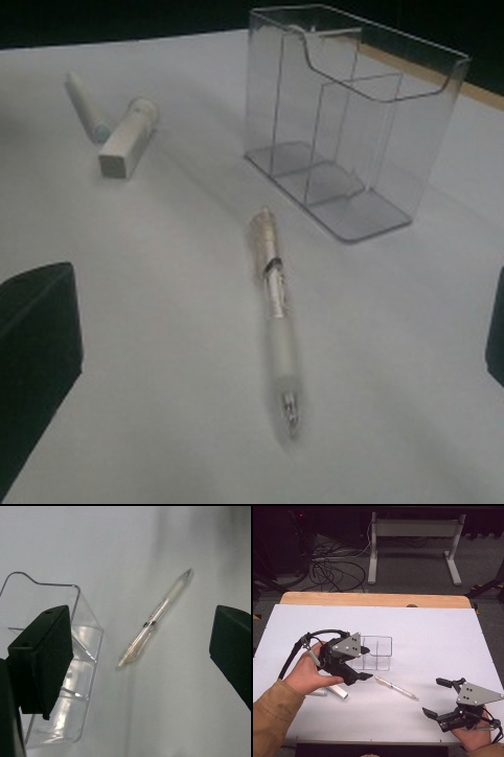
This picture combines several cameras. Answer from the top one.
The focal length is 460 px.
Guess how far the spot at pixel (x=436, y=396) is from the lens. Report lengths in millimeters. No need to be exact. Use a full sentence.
Measured from the camera, the spot at pixel (x=436, y=396) is 195 millimetres away.
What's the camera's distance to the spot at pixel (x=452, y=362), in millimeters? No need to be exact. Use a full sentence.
Looking through the camera, the spot at pixel (x=452, y=362) is about 210 millimetres away.
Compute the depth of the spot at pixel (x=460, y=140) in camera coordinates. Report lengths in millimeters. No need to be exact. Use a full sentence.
The camera sees the spot at pixel (x=460, y=140) at a depth of 402 millimetres.
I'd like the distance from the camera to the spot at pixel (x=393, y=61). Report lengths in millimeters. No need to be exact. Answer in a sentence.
The camera's distance to the spot at pixel (x=393, y=61) comes out to 272 millimetres.
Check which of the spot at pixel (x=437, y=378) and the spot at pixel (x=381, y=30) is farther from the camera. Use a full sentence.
Depth comparison of the spot at pixel (x=437, y=378) and the spot at pixel (x=381, y=30): the farther is the spot at pixel (x=381, y=30).
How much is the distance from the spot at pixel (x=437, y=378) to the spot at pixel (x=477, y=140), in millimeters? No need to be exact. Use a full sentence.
The distance separating the spot at pixel (x=437, y=378) and the spot at pixel (x=477, y=140) is roughly 279 millimetres.
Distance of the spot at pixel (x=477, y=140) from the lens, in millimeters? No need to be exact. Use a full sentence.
Relative to the camera, the spot at pixel (x=477, y=140) sits at a depth of 404 millimetres.
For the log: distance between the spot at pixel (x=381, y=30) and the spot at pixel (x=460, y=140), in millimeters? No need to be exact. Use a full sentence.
The spot at pixel (x=381, y=30) and the spot at pixel (x=460, y=140) are 168 millimetres apart.
